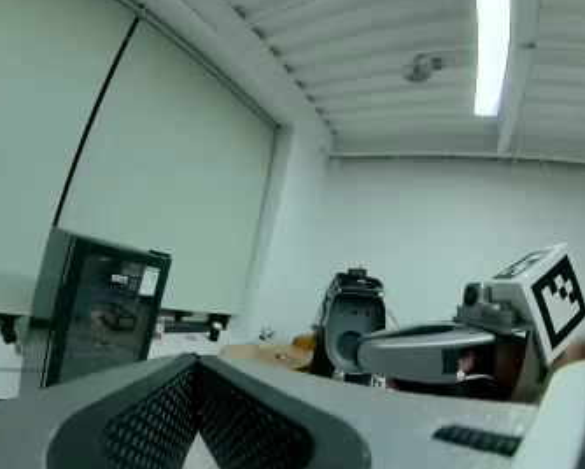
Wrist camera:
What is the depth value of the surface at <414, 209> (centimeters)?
307.5 centimeters or so.
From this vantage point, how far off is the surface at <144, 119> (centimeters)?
About 141.3 centimeters.
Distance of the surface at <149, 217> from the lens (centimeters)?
The surface at <149, 217> sits about 153.5 centimeters away.
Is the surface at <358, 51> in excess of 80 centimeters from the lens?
Yes
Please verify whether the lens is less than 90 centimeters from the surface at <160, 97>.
No
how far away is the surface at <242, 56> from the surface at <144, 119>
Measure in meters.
I get 1.004 meters.
